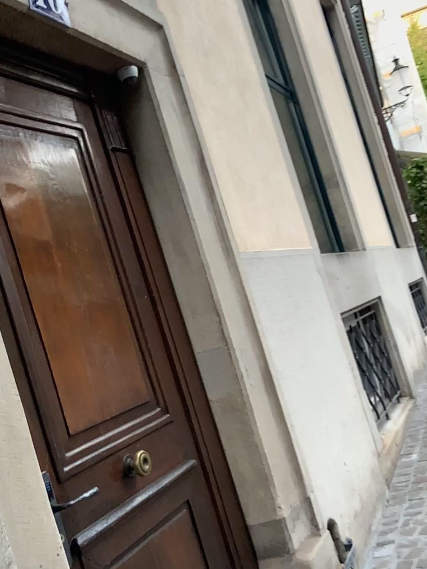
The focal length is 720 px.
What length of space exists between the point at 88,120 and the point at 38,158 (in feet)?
1.28

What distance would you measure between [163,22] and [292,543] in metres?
2.14

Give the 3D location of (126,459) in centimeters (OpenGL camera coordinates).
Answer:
(-27, -54, -222)

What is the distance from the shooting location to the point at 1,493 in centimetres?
143

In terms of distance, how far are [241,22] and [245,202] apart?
1.52m

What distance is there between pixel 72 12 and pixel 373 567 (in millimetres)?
2537

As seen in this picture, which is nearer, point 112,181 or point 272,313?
point 112,181

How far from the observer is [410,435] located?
4807mm

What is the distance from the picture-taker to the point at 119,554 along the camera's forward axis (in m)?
2.05

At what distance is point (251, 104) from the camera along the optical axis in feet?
13.1

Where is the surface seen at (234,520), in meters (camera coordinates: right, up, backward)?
(0.08, -0.88, -2.67)

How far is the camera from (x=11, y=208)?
2.08 metres

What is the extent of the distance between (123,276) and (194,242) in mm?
372

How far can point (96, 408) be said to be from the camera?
2.16 meters

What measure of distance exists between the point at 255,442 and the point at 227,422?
0.13 m

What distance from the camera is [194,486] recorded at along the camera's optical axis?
8.21ft

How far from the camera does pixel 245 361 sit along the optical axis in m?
2.78

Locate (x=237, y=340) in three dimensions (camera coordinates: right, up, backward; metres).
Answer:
(0.10, -0.22, -2.79)

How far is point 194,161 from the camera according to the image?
2907 mm
